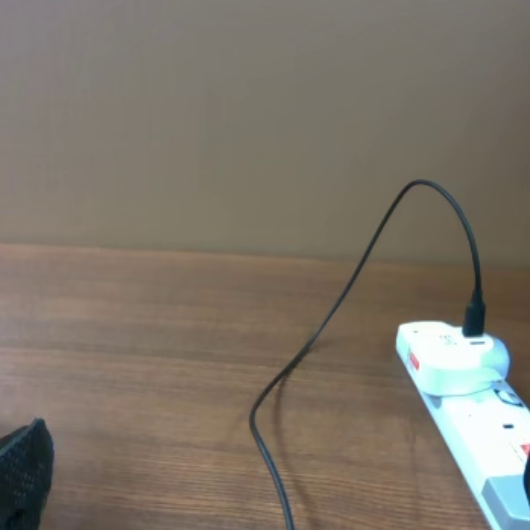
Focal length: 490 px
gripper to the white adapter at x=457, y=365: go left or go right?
Right.
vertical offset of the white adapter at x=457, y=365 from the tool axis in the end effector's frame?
Down 13.4 centimeters.
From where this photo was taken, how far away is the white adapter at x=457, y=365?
Approx. 34.8 centimeters.
